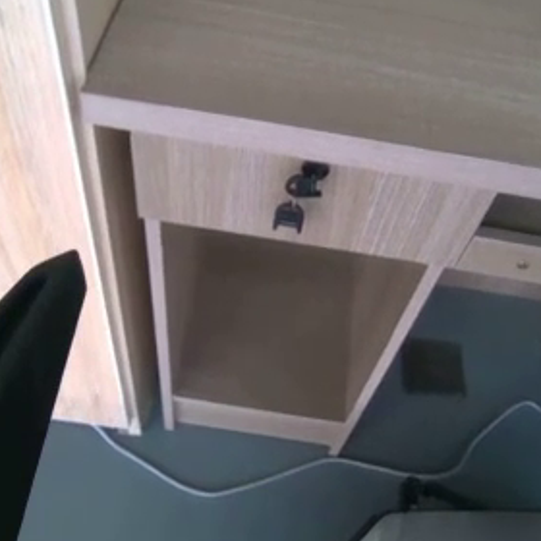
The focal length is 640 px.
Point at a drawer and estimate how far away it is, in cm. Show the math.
Pixel: (398, 217)
Edges: (136, 175), (474, 228)
Size in pixels = √((474 − 136)² + (228 − 175)²) = 342 px
Physical size ≈ 28.5 cm
Depth = focal length × physical size / size in pixels = 640 × 28.5 / 342 = 53.3 cm
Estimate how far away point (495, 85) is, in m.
0.500
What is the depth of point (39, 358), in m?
0.108
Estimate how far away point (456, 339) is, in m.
1.179
